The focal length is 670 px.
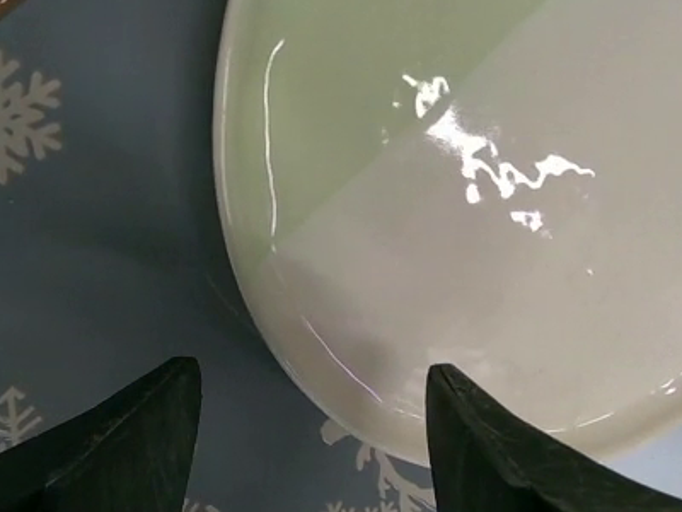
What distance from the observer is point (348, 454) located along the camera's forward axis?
203 millimetres

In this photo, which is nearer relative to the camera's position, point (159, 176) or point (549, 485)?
point (549, 485)

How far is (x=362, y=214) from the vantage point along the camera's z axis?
0.15 metres

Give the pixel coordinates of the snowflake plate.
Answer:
[53, 270]

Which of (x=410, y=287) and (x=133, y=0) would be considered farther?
(x=410, y=287)

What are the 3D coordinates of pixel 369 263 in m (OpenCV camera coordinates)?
(0.007, 0.002, 0.159)

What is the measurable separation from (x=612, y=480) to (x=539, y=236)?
99 millimetres

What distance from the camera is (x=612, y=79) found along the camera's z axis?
0.537 feet

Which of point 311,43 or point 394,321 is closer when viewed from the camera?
point 311,43

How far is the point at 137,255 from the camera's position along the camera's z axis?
0.514 feet

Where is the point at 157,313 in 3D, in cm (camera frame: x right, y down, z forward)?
(-4.6, 1.4, 16.5)

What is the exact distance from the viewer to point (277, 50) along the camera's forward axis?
133 mm

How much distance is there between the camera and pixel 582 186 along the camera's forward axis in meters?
0.17

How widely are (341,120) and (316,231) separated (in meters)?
0.03

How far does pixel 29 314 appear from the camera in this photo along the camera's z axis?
0.15 metres

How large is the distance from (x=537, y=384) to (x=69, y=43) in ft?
0.49

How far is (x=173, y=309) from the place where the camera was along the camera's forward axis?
6.56 inches

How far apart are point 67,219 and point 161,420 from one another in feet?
0.17
